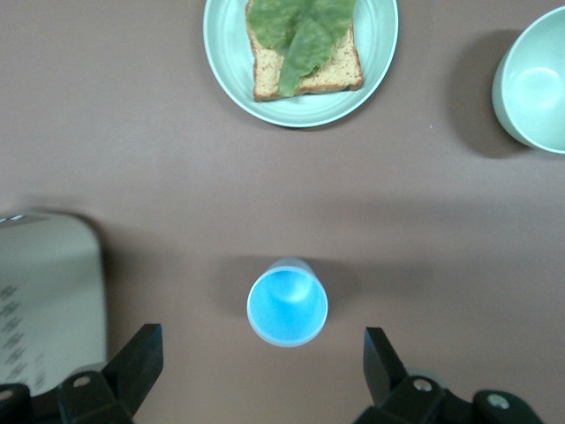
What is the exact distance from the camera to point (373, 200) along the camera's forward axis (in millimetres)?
394

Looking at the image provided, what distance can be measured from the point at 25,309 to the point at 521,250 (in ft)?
1.664

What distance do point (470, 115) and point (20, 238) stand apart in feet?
1.539

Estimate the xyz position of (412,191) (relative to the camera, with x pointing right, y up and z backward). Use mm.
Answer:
(146, 28, -391)

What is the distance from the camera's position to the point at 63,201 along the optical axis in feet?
1.337

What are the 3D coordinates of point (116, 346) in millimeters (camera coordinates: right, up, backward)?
(-214, -165, -429)

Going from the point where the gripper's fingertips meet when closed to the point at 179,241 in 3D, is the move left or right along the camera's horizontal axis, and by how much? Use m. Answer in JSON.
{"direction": "left", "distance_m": 0.116}

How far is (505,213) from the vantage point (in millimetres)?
390

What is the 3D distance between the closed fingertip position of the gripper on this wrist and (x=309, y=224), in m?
0.245

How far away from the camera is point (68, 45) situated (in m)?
0.385

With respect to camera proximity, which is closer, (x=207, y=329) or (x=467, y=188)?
(x=467, y=188)

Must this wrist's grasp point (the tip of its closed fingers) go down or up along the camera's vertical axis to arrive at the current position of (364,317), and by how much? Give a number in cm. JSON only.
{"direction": "down", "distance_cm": 6.0}

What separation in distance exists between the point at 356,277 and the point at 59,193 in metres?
0.369

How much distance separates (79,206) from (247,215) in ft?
0.668

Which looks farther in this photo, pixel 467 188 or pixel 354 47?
pixel 467 188

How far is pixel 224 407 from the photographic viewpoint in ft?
1.424

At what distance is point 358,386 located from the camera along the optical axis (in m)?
0.423

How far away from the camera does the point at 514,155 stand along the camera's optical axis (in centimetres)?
38.1

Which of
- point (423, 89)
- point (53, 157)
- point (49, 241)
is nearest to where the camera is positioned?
point (49, 241)

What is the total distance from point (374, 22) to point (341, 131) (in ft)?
0.387

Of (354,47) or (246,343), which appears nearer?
(354,47)

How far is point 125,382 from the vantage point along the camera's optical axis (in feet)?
0.387

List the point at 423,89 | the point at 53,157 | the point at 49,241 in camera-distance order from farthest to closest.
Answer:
the point at 53,157, the point at 423,89, the point at 49,241

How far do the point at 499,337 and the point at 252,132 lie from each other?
0.382 meters

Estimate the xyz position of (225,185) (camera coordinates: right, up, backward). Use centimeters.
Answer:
(-6.9, 3.6, -39.8)

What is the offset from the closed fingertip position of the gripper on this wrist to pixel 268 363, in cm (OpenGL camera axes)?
(-1.0, -12.1, -26.0)

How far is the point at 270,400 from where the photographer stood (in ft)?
1.412
